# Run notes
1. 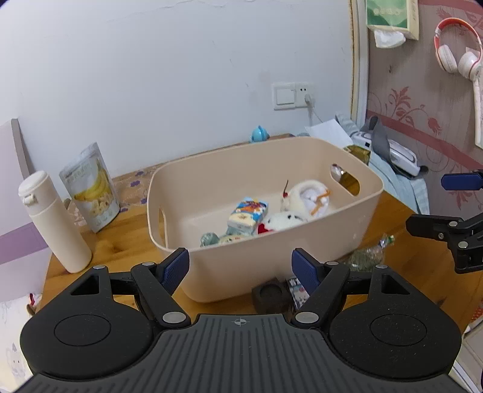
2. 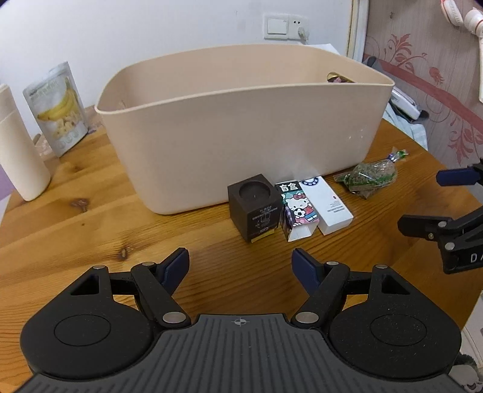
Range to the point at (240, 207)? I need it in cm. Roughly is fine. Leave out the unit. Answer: 16
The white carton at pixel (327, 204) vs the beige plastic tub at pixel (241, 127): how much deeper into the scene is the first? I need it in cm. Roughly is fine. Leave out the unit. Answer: 5
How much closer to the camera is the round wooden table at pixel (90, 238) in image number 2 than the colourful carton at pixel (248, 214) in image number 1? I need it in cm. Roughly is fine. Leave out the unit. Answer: 17
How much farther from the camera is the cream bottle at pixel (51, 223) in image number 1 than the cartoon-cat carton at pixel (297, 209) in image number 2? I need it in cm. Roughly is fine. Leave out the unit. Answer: 6
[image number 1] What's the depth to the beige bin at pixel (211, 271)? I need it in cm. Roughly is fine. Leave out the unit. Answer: 21
